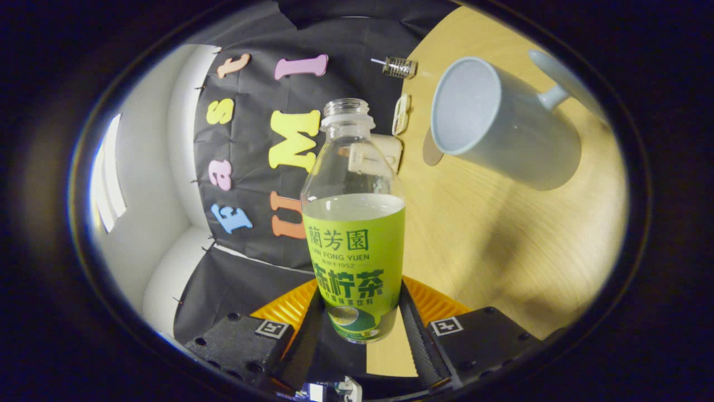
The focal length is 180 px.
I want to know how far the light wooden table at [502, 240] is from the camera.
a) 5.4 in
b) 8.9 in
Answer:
a) 5.4 in
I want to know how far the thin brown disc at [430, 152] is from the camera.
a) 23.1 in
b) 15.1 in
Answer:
b) 15.1 in
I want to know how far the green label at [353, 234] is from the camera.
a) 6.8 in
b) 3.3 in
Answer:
b) 3.3 in
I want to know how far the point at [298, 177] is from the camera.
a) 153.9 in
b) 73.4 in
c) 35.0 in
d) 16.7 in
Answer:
c) 35.0 in
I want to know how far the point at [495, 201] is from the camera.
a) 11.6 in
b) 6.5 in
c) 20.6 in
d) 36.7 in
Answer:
b) 6.5 in
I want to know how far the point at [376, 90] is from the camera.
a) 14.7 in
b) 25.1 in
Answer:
b) 25.1 in
